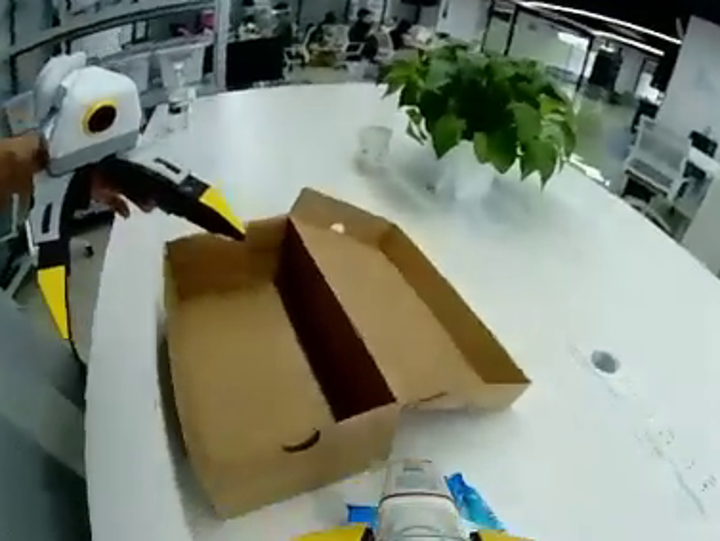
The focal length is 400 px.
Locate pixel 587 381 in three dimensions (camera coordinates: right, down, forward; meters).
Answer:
(0.269, 0.126, 0.412)

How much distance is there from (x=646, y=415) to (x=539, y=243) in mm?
366

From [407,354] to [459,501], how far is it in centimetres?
14.0

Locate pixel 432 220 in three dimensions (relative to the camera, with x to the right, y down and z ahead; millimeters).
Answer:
(122, -87, 684)

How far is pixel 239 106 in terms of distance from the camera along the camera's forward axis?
4.263 ft

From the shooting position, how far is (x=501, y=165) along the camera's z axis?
66.1 cm

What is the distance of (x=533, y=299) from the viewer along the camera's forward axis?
1.745 feet

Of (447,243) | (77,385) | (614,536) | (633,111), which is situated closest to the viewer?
(614,536)

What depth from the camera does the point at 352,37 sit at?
549.9 cm

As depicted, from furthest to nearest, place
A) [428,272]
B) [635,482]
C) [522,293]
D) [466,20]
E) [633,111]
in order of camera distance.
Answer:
[466,20] → [633,111] → [522,293] → [428,272] → [635,482]

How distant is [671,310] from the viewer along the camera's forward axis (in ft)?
1.803

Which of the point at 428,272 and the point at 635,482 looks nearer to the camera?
the point at 635,482

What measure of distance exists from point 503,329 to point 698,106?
5.463 metres

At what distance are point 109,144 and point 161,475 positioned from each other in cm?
27.4

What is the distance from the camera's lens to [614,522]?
267 millimetres

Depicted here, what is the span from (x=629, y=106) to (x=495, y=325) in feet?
19.125

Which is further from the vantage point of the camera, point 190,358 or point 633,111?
point 633,111

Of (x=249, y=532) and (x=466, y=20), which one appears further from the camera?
(x=466, y=20)

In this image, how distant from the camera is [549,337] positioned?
46.9 cm

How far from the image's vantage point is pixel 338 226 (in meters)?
0.524

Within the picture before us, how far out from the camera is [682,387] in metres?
0.408

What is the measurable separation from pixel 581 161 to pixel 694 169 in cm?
138.8

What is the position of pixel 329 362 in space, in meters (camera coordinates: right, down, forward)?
(-0.031, 0.090, 0.394)
